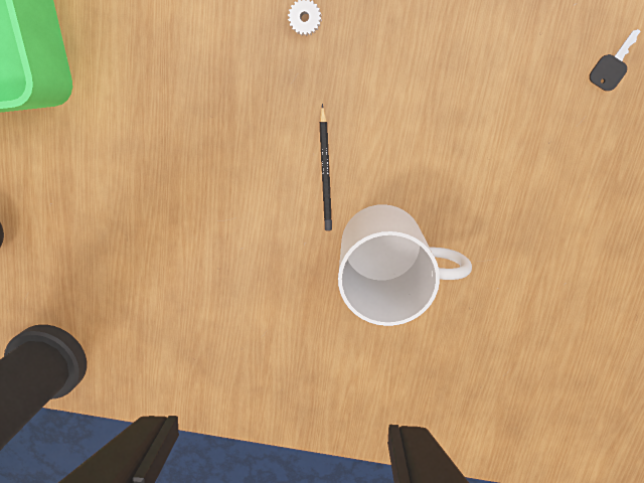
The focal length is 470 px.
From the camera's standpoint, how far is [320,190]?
0.487m

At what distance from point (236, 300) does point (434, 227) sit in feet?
0.753

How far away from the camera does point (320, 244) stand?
503 mm

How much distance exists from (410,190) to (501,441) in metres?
0.323

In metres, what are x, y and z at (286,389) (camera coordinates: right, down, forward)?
(-0.042, 0.175, 0.558)

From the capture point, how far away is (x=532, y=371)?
530mm

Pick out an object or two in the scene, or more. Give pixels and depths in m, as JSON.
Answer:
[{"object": "gear", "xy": [298, 14], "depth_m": 0.427}, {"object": "mug", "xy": [391, 267], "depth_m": 0.501}, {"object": "key", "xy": [612, 66], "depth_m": 0.433}, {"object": "pencil", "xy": [325, 170], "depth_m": 0.473}]

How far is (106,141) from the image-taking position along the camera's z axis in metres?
0.487

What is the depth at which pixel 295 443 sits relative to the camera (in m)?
0.579

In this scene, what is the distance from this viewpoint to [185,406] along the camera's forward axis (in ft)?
1.881

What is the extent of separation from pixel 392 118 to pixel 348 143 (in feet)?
0.162

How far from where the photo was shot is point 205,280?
0.524m

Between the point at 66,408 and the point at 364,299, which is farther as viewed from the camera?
the point at 66,408

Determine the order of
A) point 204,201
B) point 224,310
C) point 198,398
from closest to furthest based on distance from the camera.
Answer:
point 204,201
point 224,310
point 198,398

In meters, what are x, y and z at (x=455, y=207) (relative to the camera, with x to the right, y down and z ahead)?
(0.136, -0.034, 0.483)

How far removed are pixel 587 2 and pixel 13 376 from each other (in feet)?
2.139

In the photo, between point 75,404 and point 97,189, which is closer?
point 97,189

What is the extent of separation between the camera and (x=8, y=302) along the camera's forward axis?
21.58 inches
